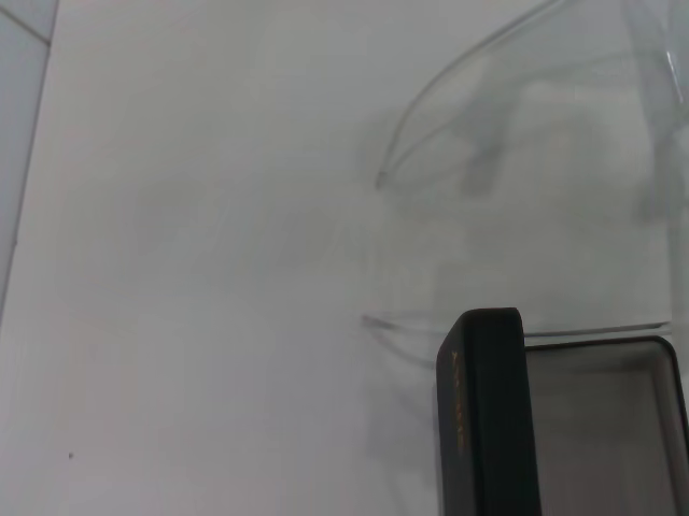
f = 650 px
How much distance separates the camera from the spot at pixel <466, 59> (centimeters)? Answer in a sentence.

The z-distance from the camera to the spot at pixel <466, 59> is 31.5 cm.

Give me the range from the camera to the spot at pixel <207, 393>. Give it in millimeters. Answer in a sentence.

The spot at pixel <207, 393> sits 319 mm from the camera.

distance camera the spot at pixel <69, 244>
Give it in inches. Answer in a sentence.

Measured from the camera, the spot at pixel <69, 244> is 15.2 in away.

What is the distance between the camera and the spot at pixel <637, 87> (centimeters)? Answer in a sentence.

The camera sees the spot at pixel <637, 87> at a depth of 27.5 cm.

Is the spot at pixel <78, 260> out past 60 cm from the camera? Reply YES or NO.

NO

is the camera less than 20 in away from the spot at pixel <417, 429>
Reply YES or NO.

YES

